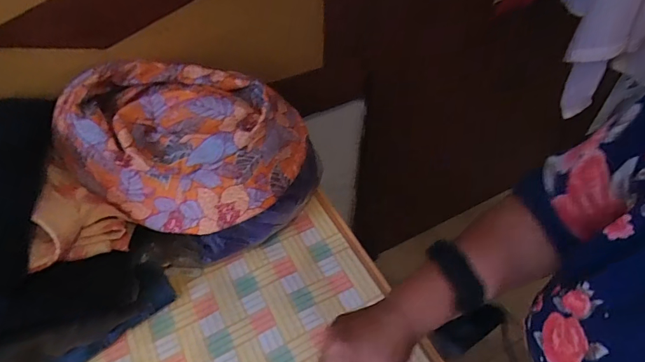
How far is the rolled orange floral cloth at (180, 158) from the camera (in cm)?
48.5
